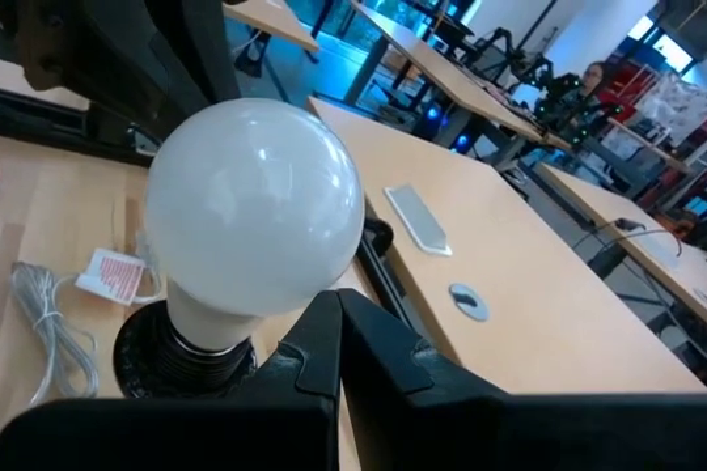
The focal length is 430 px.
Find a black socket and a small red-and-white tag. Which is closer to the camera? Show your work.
Black socket: pixel (181, 352), depth ≈ 14.2 cm
Small red-and-white tag: pixel (115, 276), depth ≈ 40.9 cm
Depths: 14.2 < 40.9
Closer: black socket
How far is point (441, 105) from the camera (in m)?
3.40
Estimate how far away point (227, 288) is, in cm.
10.1
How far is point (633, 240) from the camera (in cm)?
144.8
